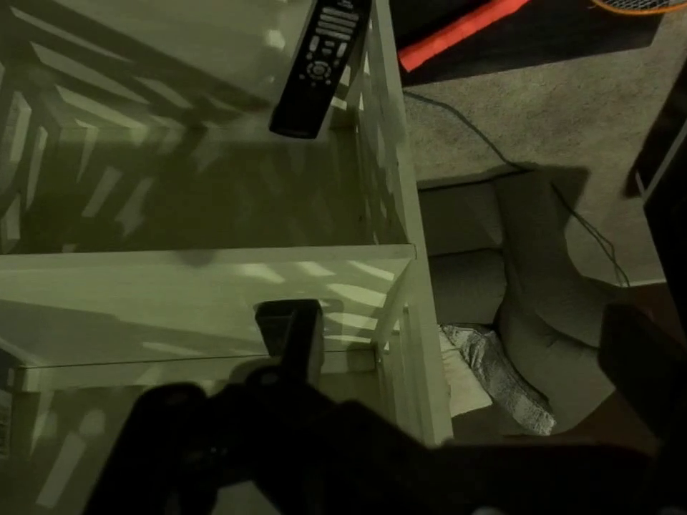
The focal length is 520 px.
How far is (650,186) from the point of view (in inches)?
61.56

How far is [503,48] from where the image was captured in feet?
2.303

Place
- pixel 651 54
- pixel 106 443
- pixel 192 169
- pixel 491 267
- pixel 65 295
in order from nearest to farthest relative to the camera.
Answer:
1. pixel 65 295
2. pixel 106 443
3. pixel 192 169
4. pixel 651 54
5. pixel 491 267

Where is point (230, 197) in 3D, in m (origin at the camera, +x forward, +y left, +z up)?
(0.659, 0.139, 0.075)

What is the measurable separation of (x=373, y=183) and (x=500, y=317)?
1.185 metres

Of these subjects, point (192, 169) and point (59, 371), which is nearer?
point (59, 371)

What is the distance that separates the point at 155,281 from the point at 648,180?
162.6 cm

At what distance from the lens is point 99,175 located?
655mm

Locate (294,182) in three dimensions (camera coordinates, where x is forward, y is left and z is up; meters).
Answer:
(0.674, 0.062, 0.096)

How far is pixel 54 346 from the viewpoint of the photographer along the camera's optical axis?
0.484 m

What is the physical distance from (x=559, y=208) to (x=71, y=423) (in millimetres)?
1723

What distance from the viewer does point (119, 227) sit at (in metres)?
0.627

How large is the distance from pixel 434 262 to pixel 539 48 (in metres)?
0.869

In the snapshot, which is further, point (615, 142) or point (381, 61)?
point (615, 142)

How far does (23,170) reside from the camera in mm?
589

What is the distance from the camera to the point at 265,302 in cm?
42.1

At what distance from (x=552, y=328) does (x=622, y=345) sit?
1.345 metres

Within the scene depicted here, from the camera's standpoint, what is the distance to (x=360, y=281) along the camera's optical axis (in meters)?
0.397

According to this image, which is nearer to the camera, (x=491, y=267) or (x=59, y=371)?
(x=59, y=371)

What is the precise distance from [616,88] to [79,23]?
4.188 feet

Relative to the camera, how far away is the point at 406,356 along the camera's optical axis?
1.304 ft

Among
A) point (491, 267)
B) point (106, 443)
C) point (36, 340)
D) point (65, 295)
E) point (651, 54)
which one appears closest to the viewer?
point (65, 295)

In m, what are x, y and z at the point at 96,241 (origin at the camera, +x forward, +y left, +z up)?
(0.615, 0.283, 0.018)
